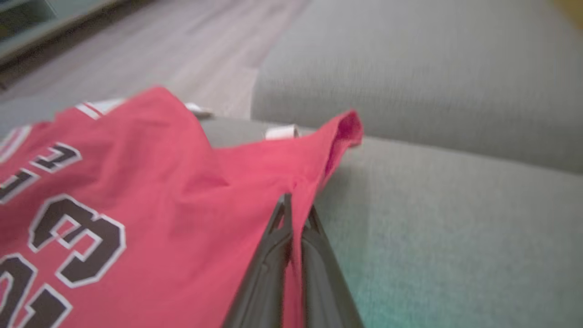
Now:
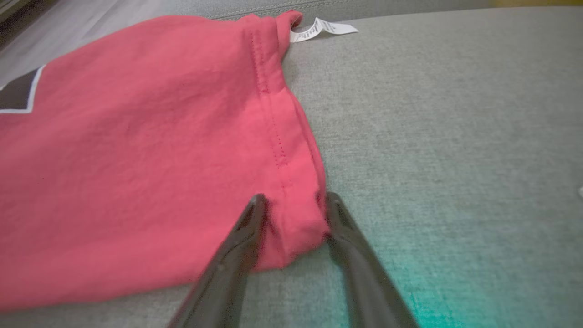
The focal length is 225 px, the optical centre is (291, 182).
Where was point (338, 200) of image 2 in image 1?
moved
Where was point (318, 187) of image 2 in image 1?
moved
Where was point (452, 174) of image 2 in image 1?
out of view
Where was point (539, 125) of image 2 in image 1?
out of view
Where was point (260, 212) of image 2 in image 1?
moved
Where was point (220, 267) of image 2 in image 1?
on the gripper
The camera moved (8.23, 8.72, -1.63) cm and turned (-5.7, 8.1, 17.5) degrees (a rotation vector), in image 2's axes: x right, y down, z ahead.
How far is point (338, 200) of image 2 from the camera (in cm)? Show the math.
Same point in image 1: it moved, so can't triangulate
Depth by eye: about 9.7 cm
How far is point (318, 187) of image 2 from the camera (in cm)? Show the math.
Same point in image 1: it moved, so can't triangulate
Depth by eye: about 10.1 cm
